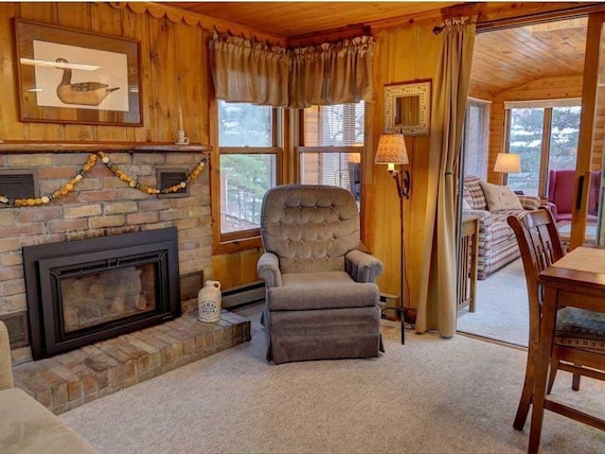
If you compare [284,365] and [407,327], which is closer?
[284,365]

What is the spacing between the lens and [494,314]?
3.96 metres

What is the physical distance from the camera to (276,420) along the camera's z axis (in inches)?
94.6

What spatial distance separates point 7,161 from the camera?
2.65m

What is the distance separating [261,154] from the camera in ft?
14.0

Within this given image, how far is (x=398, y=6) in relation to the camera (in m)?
3.25

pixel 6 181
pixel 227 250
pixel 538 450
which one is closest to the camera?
pixel 538 450

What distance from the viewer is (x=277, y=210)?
3550mm

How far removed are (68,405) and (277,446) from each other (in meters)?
1.13

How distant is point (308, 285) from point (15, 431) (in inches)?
70.3

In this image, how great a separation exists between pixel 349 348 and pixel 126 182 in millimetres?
1776

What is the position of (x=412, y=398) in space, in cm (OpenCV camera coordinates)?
(59, 92, 261)

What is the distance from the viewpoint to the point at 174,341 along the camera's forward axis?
3029 mm

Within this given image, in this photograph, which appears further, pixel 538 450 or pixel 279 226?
pixel 279 226

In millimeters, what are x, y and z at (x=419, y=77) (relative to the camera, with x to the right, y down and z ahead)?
(843, -1076, 3495)

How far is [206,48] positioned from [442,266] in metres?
2.35

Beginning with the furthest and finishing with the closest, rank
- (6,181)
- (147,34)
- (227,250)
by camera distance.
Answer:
1. (227,250)
2. (147,34)
3. (6,181)

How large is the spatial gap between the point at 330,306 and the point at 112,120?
181 centimetres

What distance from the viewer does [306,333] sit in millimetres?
2996

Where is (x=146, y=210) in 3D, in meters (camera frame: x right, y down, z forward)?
(-1.05, -0.11, 3.31)

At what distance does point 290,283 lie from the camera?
3.14 m

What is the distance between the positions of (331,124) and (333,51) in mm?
618
